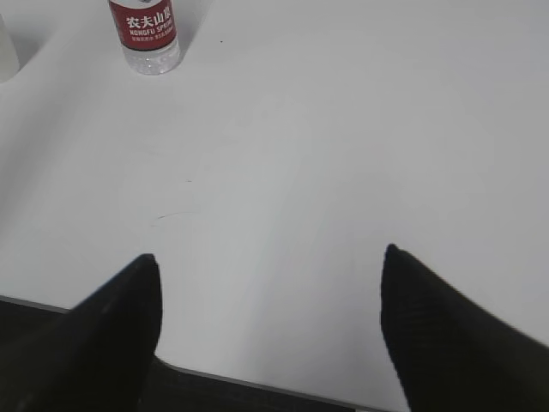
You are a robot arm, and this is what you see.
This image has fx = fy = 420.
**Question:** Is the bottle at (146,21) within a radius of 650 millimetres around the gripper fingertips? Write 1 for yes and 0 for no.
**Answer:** 1

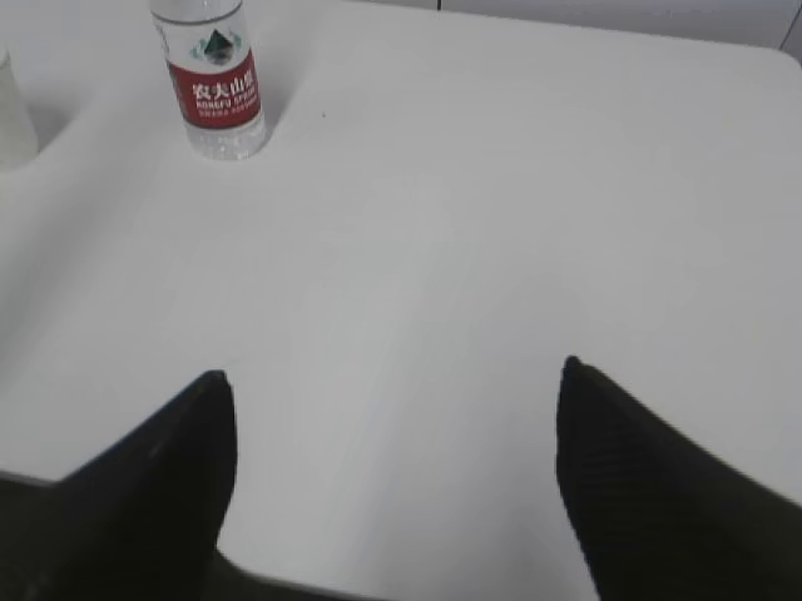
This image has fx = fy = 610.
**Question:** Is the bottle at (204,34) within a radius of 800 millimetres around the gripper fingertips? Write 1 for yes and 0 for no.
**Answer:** 1

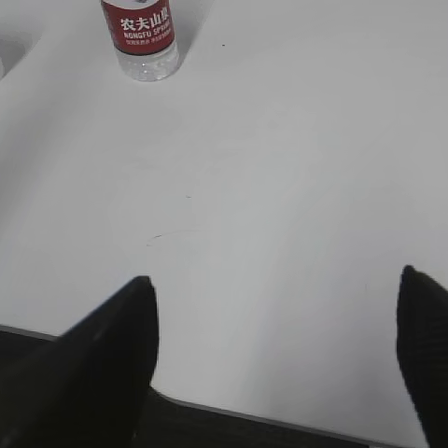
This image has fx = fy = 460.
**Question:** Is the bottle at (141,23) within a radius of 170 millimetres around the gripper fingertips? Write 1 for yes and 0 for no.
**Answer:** 0

